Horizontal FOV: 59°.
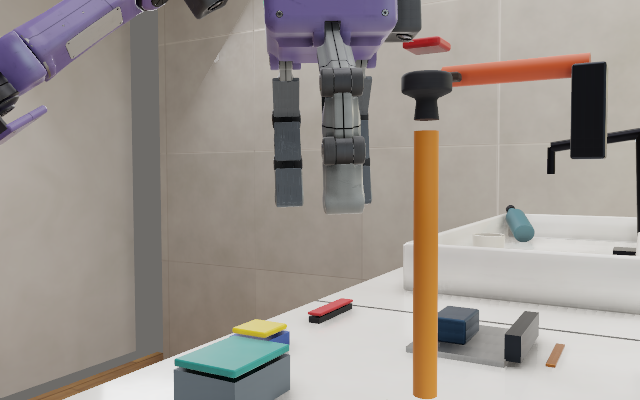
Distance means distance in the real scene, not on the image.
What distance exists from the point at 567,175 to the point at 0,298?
261.5 cm

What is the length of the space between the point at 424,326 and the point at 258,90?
8.135 ft

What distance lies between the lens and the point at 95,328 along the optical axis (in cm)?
324.5

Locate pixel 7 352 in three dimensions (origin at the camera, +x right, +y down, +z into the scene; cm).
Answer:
(-152.9, 74.6, 279.6)

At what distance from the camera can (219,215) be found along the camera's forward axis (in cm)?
301.2

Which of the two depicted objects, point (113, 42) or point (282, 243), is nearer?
point (282, 243)

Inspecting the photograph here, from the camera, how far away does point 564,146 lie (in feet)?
4.817

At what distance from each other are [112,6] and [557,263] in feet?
3.032

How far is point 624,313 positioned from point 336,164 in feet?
2.908

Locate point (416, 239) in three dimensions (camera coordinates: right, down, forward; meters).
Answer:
(0.084, 0.035, 0.500)

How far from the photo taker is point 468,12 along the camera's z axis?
232.9cm

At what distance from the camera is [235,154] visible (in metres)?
2.944

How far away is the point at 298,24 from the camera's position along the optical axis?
1.096 ft

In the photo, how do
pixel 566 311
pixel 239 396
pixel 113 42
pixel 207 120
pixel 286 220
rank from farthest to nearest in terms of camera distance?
1. pixel 113 42
2. pixel 207 120
3. pixel 286 220
4. pixel 566 311
5. pixel 239 396

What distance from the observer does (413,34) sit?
1.235 ft

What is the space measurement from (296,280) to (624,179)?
4.891 feet

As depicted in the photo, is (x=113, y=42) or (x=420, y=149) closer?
(x=420, y=149)

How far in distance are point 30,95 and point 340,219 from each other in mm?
1683

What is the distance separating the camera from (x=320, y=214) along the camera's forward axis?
2.710 m

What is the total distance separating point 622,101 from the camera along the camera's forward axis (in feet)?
6.793

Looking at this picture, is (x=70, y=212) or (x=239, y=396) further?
(x=70, y=212)

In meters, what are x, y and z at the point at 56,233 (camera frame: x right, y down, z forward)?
(-1.391, 0.177, 3.017)

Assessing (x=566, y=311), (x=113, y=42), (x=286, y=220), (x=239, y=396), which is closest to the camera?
(x=239, y=396)
